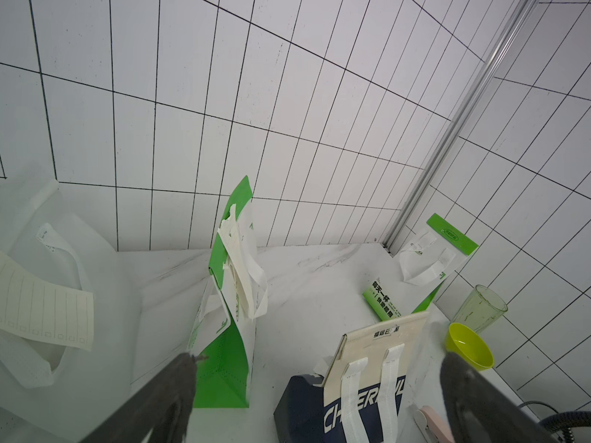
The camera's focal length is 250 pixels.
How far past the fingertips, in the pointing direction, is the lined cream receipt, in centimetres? about 10.9 cm
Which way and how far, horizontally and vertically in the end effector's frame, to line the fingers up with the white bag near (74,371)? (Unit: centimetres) left by 22.9 cm; down by 14.0 cm
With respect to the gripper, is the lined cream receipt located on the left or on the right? left
